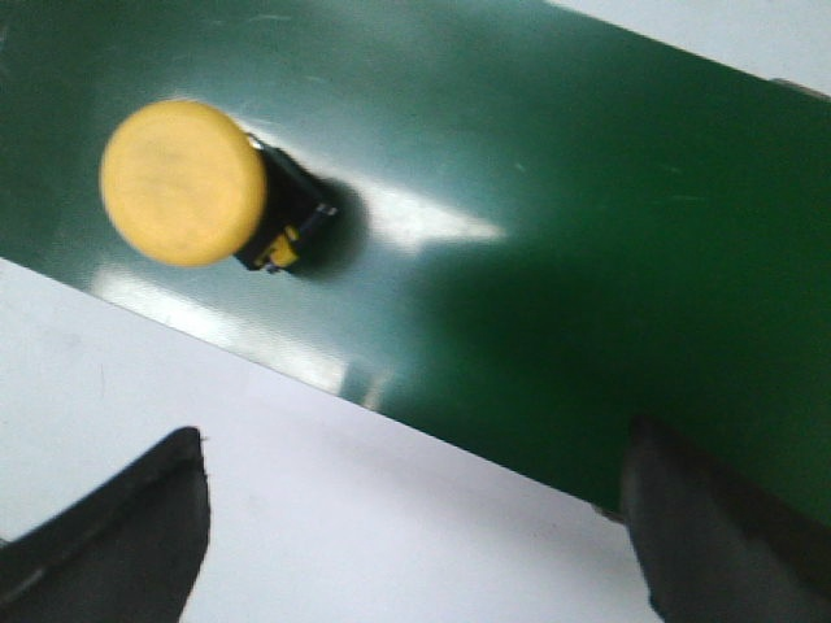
**How far back from the lens is the yellow button at (183, 174)? (Unit: centimetres)**
Approximately 15.2 cm

**Lateral shift needed to align the end effector with the yellow button at (183, 174)? (Unit: centimetres)**
Left by 5.7 cm

**Measure how far the yellow button at (183, 174) sits above or below the gripper's centerline in the wrist view. (Unit: centimetres)**
Up by 4.5 cm

